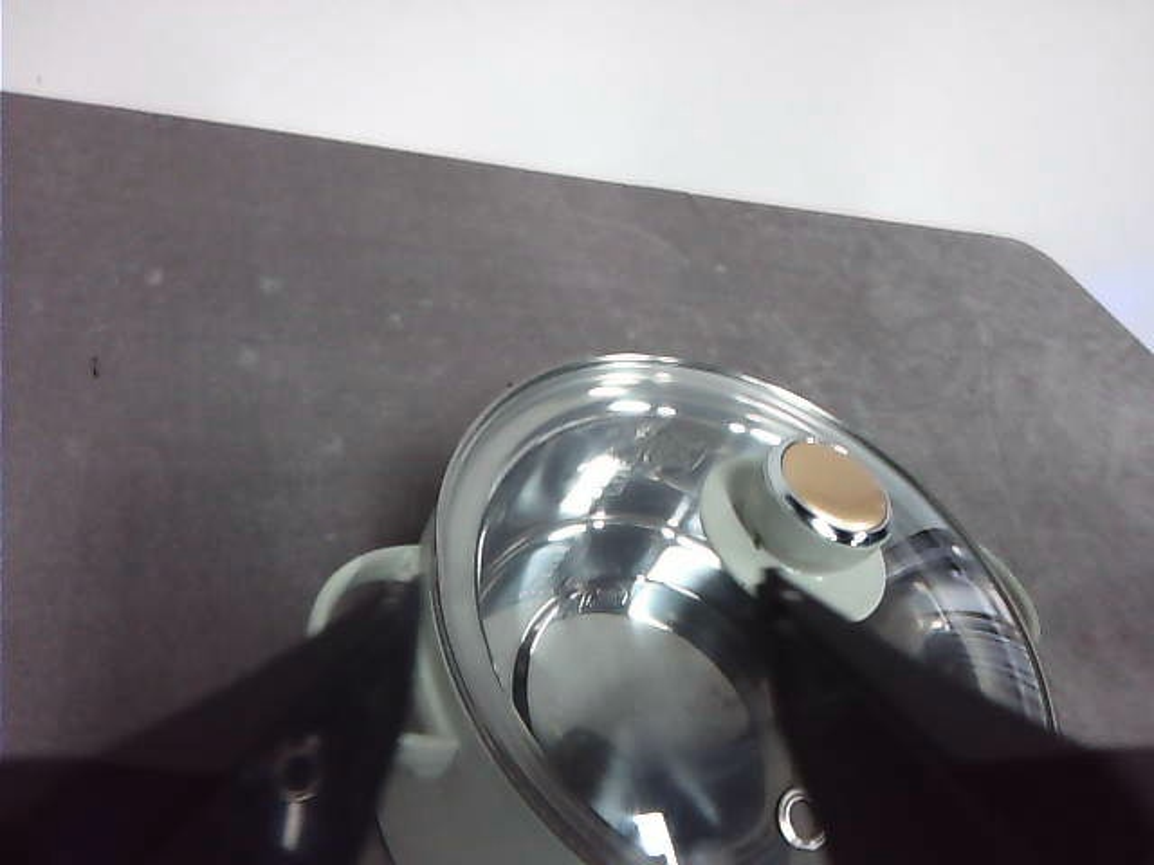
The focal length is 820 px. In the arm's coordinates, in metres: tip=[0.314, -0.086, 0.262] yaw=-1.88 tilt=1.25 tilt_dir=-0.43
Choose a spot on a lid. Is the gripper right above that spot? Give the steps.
Lid: at (722, 577)
Where the gripper would land: below the image
Gap right in the image ≈ 0.077 m
Gap up in the image ≈ 0.097 m
Image right, in the arm's axes = (cos(yaw), sin(yaw)) = (cos(-1.88), sin(-1.88)) = (-0.304, -0.953)
Image up, in the arm's axes = (-sin(yaw), cos(yaw)) = (0.953, -0.304)
Move = gap right × image right + gap up × image up = 0.077 × (-0.304, -0.953) + 0.097 × (0.953, -0.304) = (0.069, -0.103) m
New position = tip + move = (0.314, -0.086) + (0.069, -0.103) = (0.383, -0.189) m
Distance to move = √(0.069² + (-0.103)²) = 0.124 m
Lined up (within 0.02 m)? 0.124 ≥ 0.02, so no
